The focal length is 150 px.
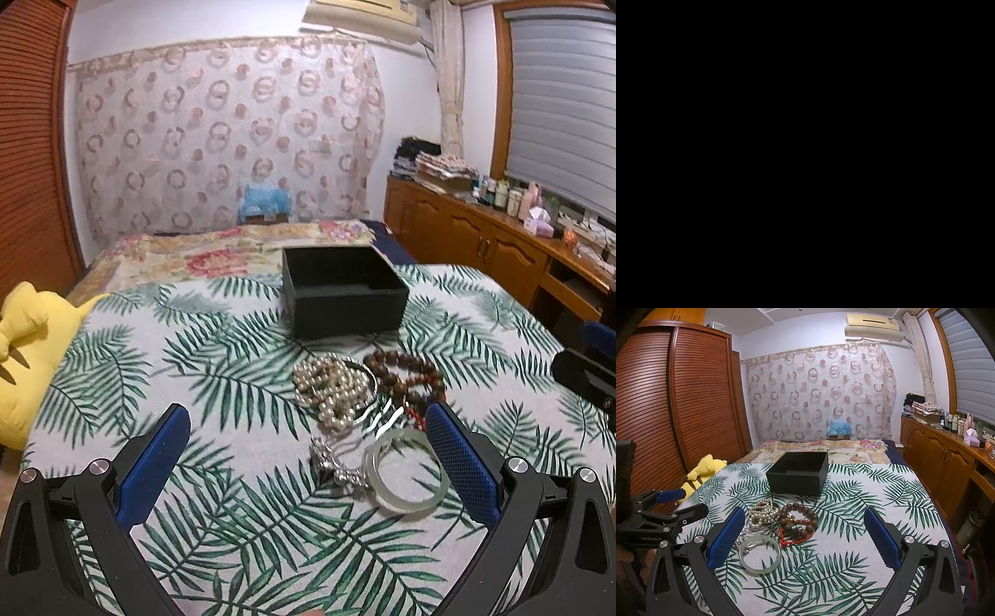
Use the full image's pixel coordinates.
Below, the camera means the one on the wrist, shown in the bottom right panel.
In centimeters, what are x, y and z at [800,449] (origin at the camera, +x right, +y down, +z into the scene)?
(-4.7, -19.1, 149.1)

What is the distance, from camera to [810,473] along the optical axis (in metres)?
0.423

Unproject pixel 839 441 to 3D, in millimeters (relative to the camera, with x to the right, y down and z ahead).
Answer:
(359, -267, 1474)

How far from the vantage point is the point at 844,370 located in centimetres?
171.2

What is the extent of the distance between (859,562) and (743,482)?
0.385 meters

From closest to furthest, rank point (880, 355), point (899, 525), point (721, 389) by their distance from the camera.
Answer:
1. point (899, 525)
2. point (721, 389)
3. point (880, 355)

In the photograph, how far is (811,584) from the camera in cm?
15.5

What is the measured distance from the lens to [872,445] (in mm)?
1340

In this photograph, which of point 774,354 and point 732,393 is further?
point 774,354

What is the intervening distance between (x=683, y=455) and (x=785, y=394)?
68.68 inches

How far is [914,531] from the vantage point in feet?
0.625

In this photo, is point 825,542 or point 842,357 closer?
point 825,542

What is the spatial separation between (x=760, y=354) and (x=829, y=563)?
8.847 ft

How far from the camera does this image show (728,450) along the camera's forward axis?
4.166 ft

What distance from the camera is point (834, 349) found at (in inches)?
61.91

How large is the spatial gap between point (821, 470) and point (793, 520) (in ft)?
0.414

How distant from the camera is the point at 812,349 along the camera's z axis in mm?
1637
